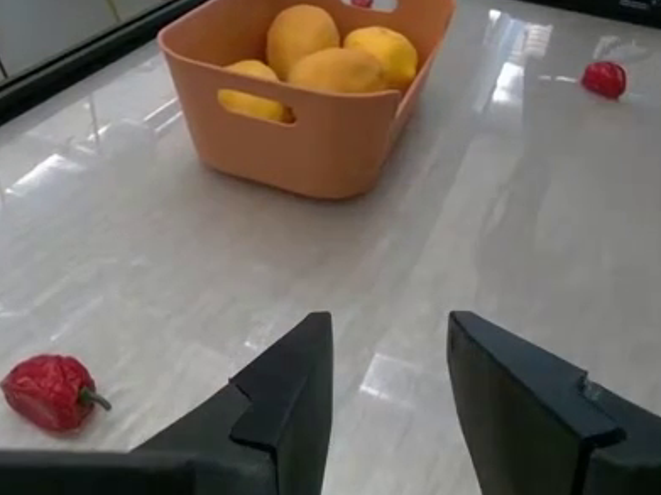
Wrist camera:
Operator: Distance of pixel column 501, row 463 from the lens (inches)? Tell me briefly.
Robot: Seen from the camera, pixel column 501, row 463 lies at a depth of 3.1 inches.
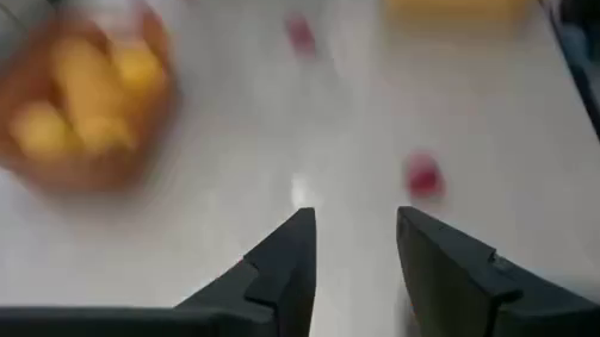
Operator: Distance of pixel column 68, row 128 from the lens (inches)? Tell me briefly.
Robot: Seen from the camera, pixel column 68, row 128 lies at a depth of 15.8 inches.
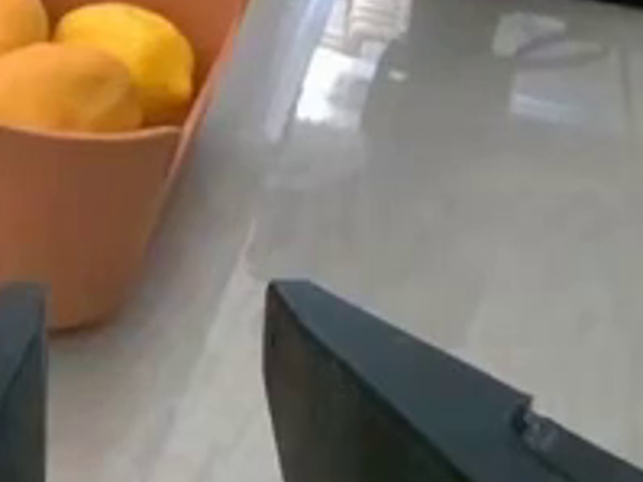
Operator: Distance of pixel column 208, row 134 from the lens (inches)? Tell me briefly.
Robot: Seen from the camera, pixel column 208, row 134 lies at a depth of 18.4 inches.
